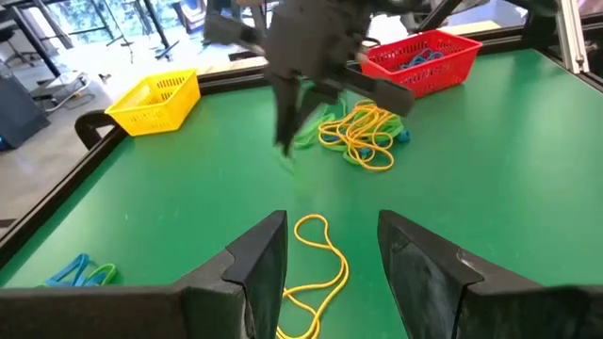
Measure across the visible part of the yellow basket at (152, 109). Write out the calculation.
True size ≈ 16.3 cm
Edge pixels: (106, 112), (199, 96)
Size in pixels = √((199 − 106)² + (112 − 96)²) = 94 px
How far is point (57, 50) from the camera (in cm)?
371.6
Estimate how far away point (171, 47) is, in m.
3.692
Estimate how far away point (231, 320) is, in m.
0.050
